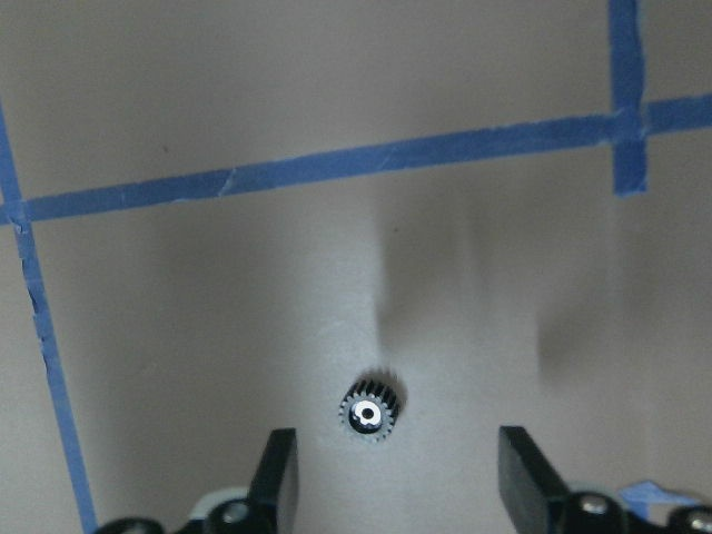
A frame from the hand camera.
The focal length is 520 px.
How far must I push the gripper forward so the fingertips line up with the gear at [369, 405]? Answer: 0.038m
